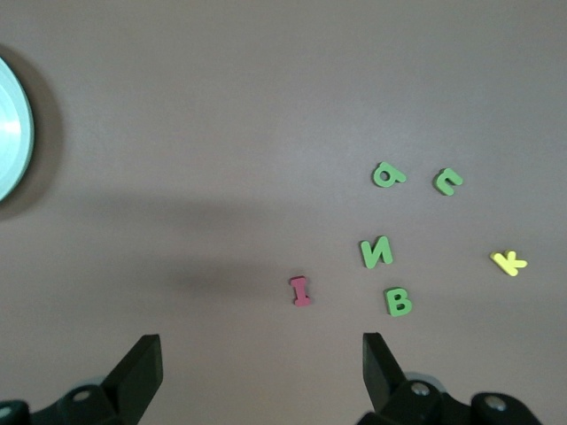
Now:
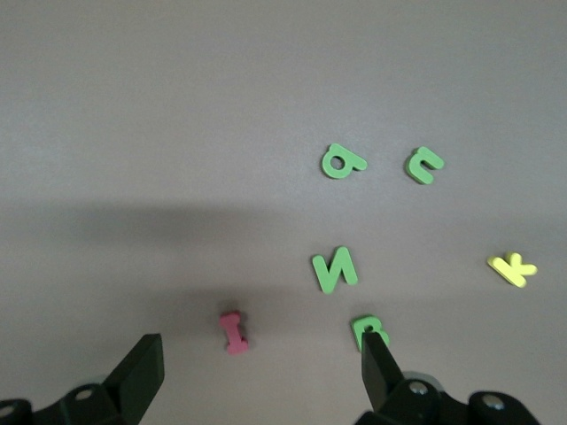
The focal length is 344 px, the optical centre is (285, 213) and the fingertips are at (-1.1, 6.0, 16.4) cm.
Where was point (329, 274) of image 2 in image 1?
[372, 255]
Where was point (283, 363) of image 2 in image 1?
[333, 316]
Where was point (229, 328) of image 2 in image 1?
[298, 287]
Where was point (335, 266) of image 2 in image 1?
[377, 250]
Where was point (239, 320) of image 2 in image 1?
[305, 282]
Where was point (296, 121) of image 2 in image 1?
[357, 144]
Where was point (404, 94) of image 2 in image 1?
[437, 128]
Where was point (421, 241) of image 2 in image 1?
[441, 236]
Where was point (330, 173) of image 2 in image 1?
[378, 182]
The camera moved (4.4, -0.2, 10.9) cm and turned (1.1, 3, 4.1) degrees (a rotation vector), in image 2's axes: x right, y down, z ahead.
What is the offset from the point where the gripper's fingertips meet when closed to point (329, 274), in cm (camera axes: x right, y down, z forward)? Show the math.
Same point in image 1: (372, 255)
Lens distortion: small
Without the rotation = (372, 255) rotated by (-1.1, -3, -4.1) degrees = (356, 256)
Shift in x = 356 - 329 = 27 px
Pixels from centre = 356 - 285 = 71 px
Depth = (focal length × move right - pixels from centre × move ahead) / shift = (344 × 4.4 - 71 × 10.9) / 27 = (1513.6 - 773.9) / 27 = 739.7 / 27 = 27.4 cm
Right of the camera = (x - centre x) × depth / focal length = (329 - 285) × 27.4 / 344 = 3.5 cm
Down from the camera = (y - centre y) × depth / focal length = (274 - 213) × 27.4 / 344 = 4.9 cm
From the fingertips = (right, down, depth) - fingertips = (3.5, 4.9, 27.4) - (-1.1, 6.0, 16.4) = (4.6, -1.1, 11.0) cm
Between the fingers? no
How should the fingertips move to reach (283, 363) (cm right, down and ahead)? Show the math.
Same point in image 1: (333, 316)
Lens distortion: small
Without the rotation = (333, 316) rotated by (-1.1, -3, -4.1) degrees = (322, 319)
Shift in y = 319 - 363 = -44 px
Pixels from centre = 319 - 213 = 106 px
Depth = (focal length × move down - pixels from centre × move ahead) / shift = (344 × (-0.2) - 106 × 10.9) / (-44) = (-68.8 - 1155.4) / (-44) = -1224.2 / (-44) = 27.8 cm
Right of the camera = (x - centre x) × depth / focal length = (283 - 285) × 27.8 / 344 = -0.2 cm
Down from the camera = (y - centre y) × depth / focal length = (363 - 213) × 27.8 / 344 = 12.1 cm
From the fingertips = (right, down, depth) - fingertips = (-0.2, 12.1, 27.8) - (-1.1, 6.0, 16.4) = (0.9, 6.1, 11.4) cm
Between the fingers? no
